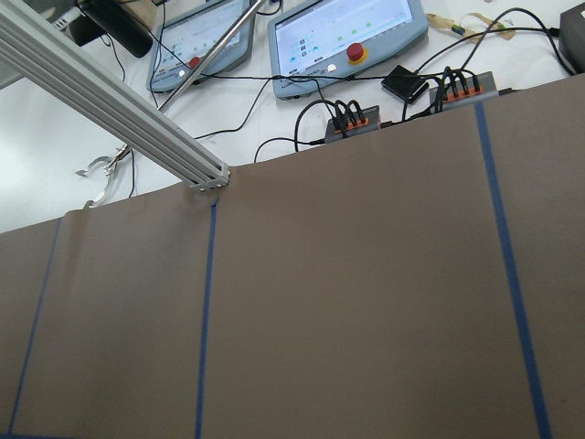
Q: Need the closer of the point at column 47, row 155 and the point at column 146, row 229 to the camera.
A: the point at column 146, row 229
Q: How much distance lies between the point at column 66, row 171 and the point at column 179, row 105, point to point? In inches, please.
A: roughly 14.9 inches
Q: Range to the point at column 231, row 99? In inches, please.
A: roughly 35.7 inches
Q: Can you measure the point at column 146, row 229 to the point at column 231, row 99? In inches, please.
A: roughly 13.8 inches
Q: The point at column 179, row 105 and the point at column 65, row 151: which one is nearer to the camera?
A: the point at column 179, row 105
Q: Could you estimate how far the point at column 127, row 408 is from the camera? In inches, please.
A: roughly 23.9 inches
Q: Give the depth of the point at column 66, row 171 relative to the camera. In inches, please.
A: roughly 43.7 inches
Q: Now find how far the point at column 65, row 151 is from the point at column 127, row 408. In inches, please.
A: roughly 31.7 inches
